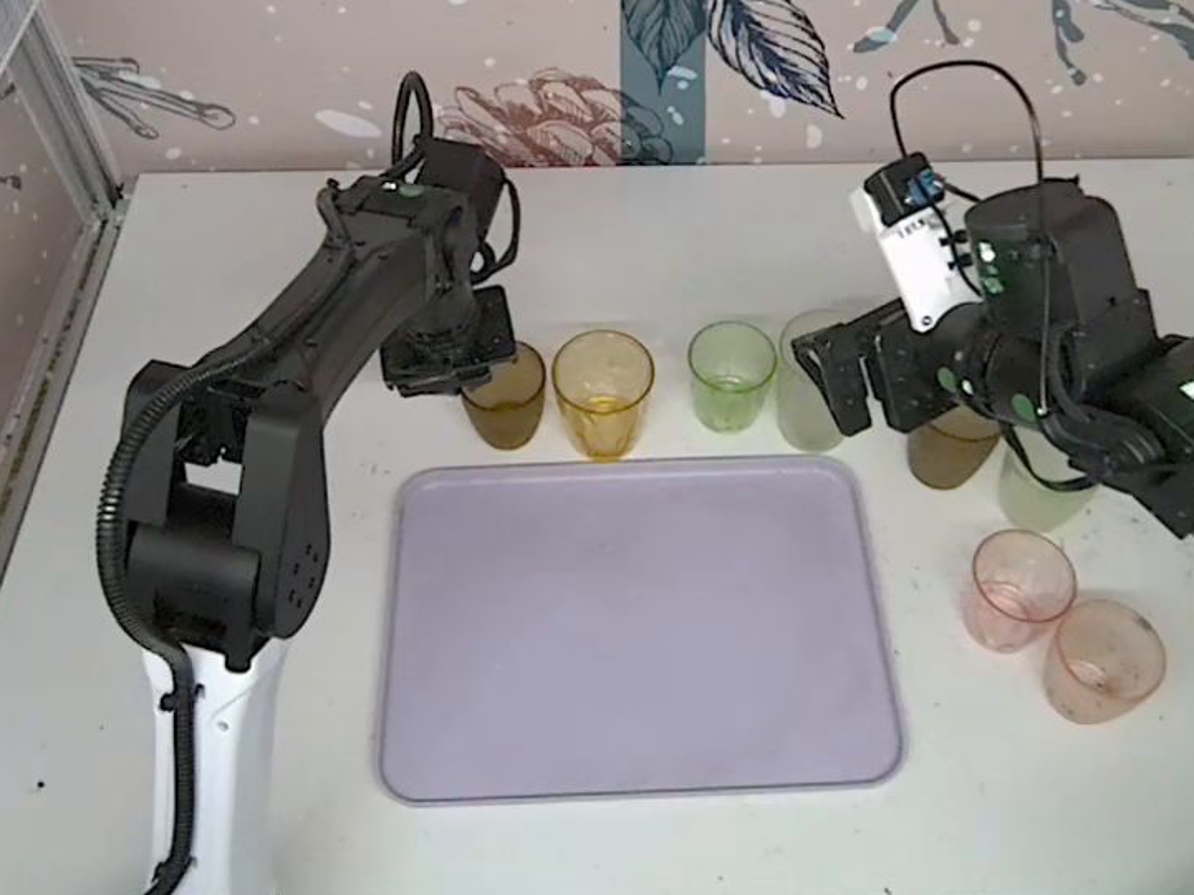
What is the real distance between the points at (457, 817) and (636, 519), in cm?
26.7
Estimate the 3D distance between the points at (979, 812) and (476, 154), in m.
0.58
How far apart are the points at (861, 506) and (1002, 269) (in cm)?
45.1
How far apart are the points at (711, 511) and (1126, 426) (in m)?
0.49
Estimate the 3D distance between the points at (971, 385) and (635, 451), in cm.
42.9
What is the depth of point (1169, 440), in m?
0.52
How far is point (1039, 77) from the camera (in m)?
1.19
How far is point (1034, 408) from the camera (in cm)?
59.4
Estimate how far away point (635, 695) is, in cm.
88.3
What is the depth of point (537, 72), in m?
1.18
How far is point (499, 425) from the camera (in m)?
1.01
